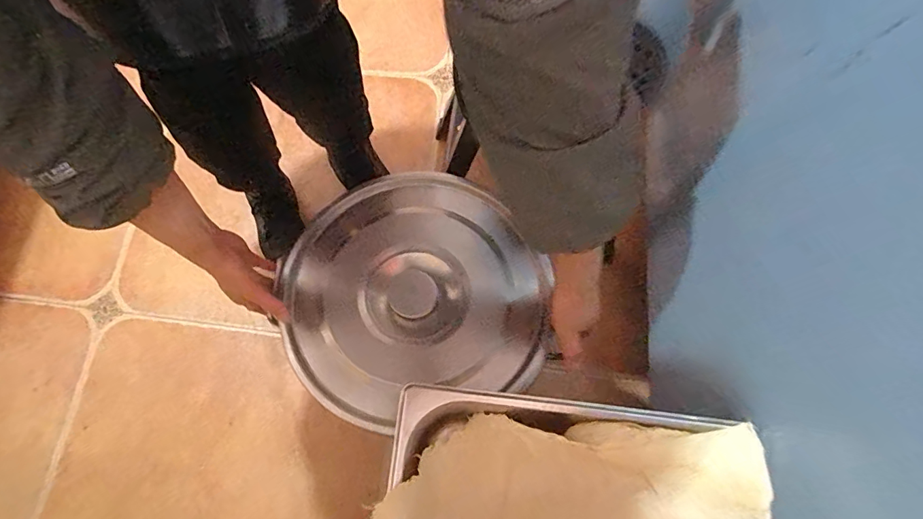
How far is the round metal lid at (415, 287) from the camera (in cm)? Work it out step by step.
Endpoints: (276, 287), (554, 287)
Physical size ≈ 37.8 cm
Apparent size = 554 − 276 = 278 px
Focal length ≈ 470 px
Distance = focal length × physical size ÷ apparent size = 470 × 37.8 ÷ 278 = 63.9 cm
